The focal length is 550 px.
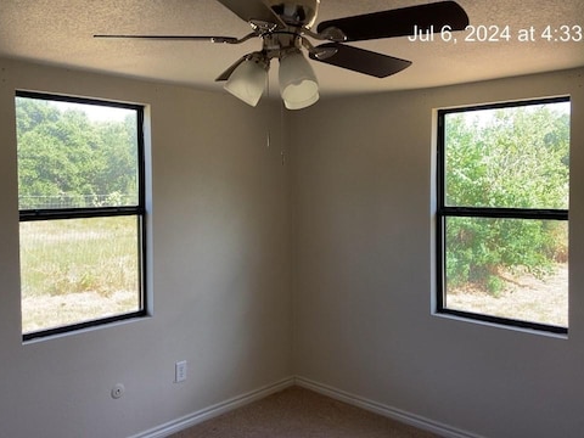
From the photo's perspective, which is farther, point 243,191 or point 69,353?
point 243,191

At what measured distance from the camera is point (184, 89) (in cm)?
348

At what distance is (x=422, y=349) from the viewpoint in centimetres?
357

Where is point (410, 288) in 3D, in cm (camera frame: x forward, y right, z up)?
(361, 78, -46)

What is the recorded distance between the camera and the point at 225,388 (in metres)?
3.81

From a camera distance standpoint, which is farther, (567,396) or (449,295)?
(449,295)

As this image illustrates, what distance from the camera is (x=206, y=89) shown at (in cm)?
356

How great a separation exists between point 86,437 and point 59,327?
646 millimetres

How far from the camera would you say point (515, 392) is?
317cm

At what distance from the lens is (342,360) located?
4.02 metres

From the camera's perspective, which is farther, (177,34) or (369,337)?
(369,337)

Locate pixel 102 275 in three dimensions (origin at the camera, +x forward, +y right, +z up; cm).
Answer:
(322, -112, -33)

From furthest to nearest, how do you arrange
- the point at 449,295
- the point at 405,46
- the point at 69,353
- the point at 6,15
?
the point at 449,295 → the point at 69,353 → the point at 405,46 → the point at 6,15

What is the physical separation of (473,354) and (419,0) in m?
2.26

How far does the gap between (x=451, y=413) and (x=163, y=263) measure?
2.03 metres

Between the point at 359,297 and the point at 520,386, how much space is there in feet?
3.85

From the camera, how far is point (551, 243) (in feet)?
10.1

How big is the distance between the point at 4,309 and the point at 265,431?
176cm

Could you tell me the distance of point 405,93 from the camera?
3560 millimetres

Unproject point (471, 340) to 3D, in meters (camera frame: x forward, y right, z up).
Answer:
(3.35, 1.09, -0.73)

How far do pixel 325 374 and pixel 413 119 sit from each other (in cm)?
197

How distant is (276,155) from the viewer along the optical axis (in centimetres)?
415

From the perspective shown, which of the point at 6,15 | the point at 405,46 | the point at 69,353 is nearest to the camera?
the point at 6,15
